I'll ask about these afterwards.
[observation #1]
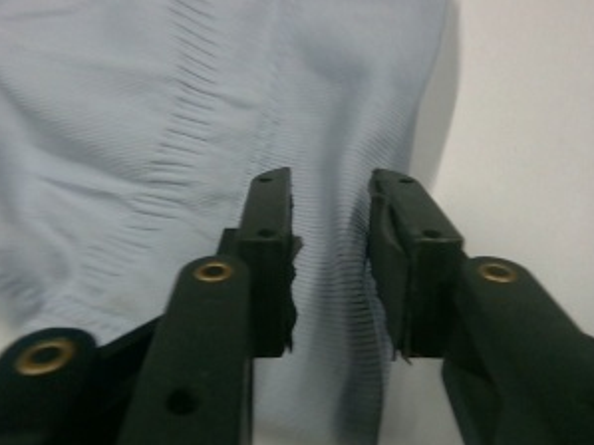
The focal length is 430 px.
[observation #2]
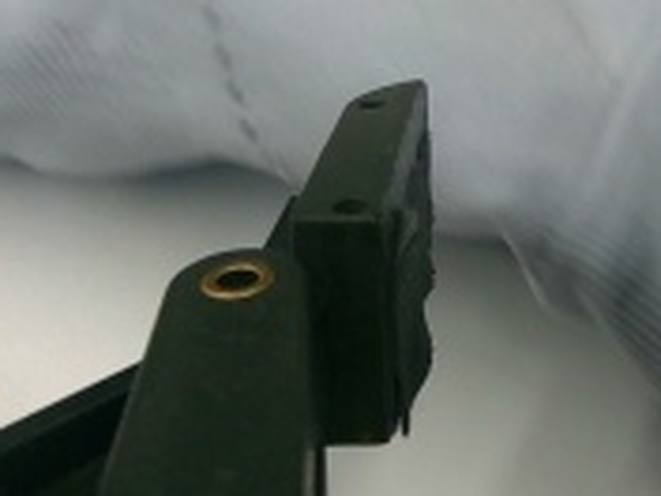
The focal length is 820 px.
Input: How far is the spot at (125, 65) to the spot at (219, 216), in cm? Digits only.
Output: 3.9
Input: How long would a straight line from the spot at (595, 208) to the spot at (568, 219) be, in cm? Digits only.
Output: 0.5
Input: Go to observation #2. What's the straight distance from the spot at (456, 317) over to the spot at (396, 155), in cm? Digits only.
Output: 8.1
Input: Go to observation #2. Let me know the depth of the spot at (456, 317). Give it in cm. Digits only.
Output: 16.5
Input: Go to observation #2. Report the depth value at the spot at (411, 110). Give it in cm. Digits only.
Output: 10.1
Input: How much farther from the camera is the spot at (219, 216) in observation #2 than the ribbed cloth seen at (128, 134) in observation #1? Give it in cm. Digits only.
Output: 3.5
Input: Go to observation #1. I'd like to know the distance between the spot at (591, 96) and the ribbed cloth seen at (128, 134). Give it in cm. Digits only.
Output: 17.4
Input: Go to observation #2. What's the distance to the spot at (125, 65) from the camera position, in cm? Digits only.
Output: 18.9
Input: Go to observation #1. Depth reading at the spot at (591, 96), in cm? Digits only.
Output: 15.7
